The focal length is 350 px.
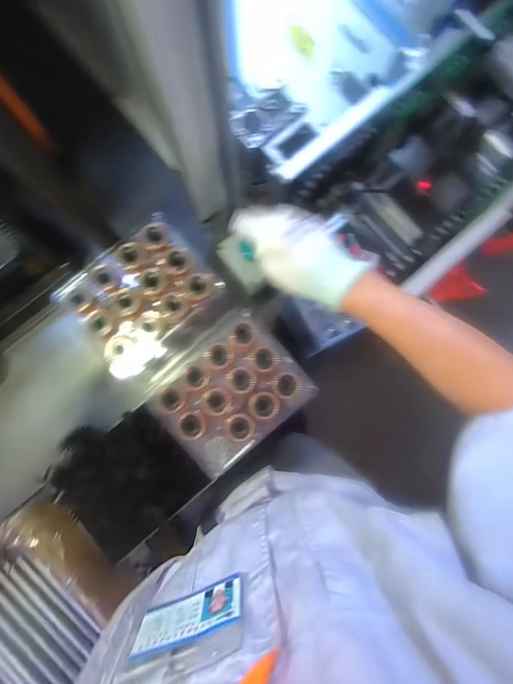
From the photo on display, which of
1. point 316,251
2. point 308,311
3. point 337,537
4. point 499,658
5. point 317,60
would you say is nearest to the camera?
point 499,658

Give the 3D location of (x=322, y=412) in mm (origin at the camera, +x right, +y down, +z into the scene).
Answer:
(205, 218, 1093)

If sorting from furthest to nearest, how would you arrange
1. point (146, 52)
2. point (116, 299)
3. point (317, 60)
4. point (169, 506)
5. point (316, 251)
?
point (317, 60), point (169, 506), point (116, 299), point (316, 251), point (146, 52)

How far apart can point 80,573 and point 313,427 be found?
0.744 metres

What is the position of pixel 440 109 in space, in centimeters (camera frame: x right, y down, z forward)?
(33.3, -42.2, 64.1)

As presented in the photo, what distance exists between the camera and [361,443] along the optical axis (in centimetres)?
99.9

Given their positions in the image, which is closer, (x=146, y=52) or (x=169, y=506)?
(x=146, y=52)

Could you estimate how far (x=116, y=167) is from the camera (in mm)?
619

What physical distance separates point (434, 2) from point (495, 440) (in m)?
0.796

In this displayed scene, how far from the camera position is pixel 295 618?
0.249 m

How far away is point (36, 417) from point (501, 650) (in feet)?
2.040

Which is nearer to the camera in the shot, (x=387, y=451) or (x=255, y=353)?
(x=255, y=353)

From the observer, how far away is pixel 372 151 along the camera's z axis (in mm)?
617

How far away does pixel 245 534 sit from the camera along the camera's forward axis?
0.387 m

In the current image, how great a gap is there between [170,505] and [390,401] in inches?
24.98

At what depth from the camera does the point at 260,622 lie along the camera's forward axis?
26.4 centimetres

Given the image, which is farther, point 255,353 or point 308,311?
point 308,311

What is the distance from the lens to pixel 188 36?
0.254m

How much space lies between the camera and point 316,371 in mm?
1102

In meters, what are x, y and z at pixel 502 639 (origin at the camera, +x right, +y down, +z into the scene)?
(0.123, 0.149, 0.176)

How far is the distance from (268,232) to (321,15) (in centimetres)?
86.1

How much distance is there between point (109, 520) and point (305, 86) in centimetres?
120.2

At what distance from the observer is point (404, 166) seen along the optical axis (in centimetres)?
72.8
